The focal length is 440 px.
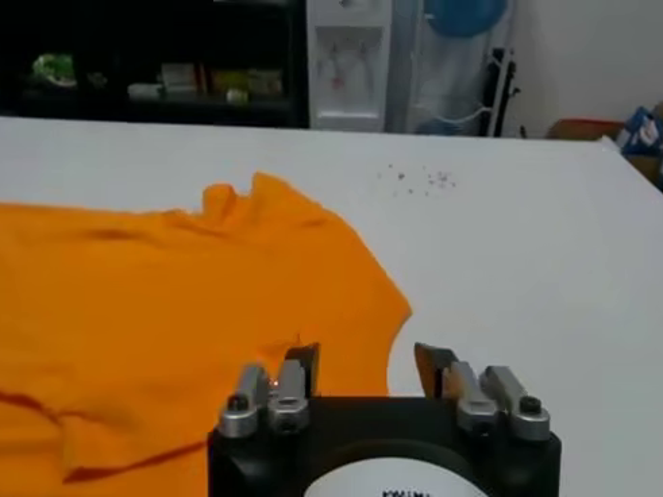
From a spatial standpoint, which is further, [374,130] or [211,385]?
[374,130]

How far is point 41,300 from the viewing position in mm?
400

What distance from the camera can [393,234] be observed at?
1.618 ft

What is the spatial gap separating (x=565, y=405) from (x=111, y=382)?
0.33 m

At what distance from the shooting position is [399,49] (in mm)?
1830

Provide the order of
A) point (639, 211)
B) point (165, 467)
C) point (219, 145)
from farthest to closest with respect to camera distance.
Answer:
point (219, 145), point (639, 211), point (165, 467)

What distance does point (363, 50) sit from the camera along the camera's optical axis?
159.3 cm

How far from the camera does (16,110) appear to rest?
1653 millimetres

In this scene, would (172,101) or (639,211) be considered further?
(172,101)

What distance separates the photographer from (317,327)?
1.224 ft

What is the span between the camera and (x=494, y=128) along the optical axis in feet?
5.85

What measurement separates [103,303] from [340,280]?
21.4 cm

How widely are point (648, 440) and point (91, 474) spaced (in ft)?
1.18

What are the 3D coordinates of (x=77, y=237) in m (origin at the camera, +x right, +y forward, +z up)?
(-0.274, 0.485, 0.013)

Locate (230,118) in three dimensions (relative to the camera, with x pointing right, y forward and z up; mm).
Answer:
(-417, 1842, 538)

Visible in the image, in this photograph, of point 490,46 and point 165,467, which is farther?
point 490,46

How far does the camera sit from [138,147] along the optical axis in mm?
691

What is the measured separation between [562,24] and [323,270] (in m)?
1.94

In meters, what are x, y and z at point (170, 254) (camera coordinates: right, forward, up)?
(-0.165, 0.459, -0.006)

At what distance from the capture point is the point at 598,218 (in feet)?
1.70

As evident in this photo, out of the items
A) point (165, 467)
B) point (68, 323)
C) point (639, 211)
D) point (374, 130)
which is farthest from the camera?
point (374, 130)

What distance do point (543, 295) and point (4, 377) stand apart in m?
0.45

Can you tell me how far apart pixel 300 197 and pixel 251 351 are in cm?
24.6
